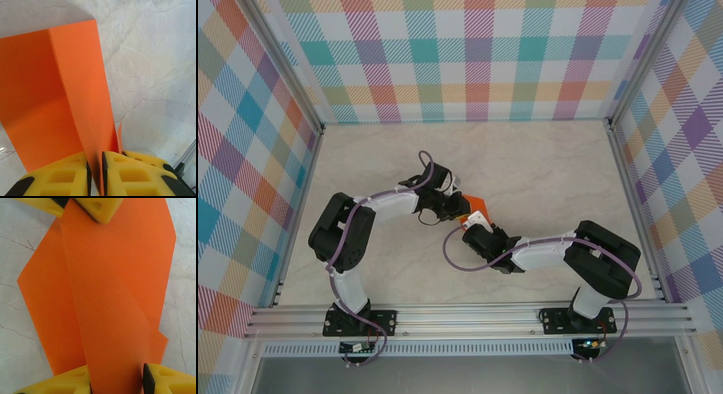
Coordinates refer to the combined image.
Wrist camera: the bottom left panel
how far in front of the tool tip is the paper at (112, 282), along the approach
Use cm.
1.2 centimeters forward.

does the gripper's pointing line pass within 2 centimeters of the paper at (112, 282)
No.

